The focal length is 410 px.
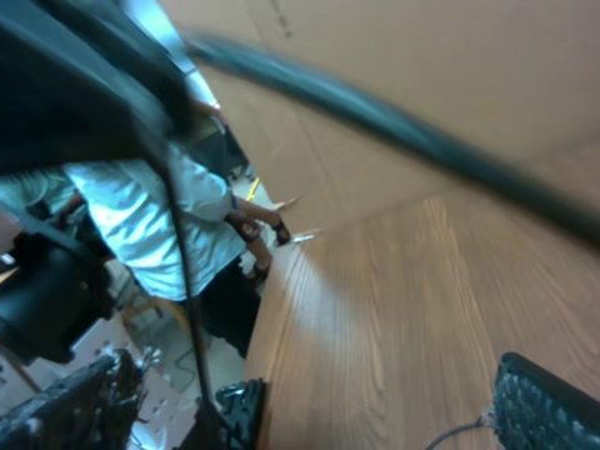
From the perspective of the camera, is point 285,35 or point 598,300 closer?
point 598,300

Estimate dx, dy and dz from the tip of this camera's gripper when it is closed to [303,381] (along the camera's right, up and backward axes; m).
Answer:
(0.000, -0.222, -0.568)

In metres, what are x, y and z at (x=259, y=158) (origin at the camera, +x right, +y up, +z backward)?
(-0.089, 0.149, -0.908)

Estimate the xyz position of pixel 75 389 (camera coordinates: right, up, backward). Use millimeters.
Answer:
(-40, -30, -75)

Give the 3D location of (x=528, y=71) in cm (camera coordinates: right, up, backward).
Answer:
(43.9, 29.5, -74.8)

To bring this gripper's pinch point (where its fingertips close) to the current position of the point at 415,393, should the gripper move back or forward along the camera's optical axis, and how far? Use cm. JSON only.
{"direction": "forward", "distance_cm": 45.8}

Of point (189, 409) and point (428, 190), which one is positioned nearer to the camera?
point (189, 409)

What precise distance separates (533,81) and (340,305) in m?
0.57

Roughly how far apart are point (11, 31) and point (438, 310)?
2.156 ft

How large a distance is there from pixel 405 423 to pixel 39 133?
0.55 meters

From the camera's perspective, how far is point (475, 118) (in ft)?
2.65

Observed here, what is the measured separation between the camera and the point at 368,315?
71.1 centimetres

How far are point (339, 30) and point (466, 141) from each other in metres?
0.35

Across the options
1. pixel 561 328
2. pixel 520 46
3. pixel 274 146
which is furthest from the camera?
pixel 274 146

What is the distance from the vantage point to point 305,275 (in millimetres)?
891

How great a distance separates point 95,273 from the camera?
35.5 centimetres

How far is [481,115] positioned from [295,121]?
0.38 m

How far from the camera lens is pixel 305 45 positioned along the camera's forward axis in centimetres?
76.5

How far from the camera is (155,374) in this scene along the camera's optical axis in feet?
1.41

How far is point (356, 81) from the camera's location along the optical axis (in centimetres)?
79.3

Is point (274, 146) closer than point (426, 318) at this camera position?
No

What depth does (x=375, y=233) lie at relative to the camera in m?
0.90

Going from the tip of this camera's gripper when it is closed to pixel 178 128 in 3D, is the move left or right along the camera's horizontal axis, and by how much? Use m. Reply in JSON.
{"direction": "left", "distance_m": 0.031}

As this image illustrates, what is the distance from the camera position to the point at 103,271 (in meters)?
0.36

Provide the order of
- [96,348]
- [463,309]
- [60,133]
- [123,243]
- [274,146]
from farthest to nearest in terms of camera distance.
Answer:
[123,243] → [274,146] → [463,309] → [96,348] → [60,133]

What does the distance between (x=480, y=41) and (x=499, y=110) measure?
0.476 feet

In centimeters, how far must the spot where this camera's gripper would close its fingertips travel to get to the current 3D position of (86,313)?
32.1
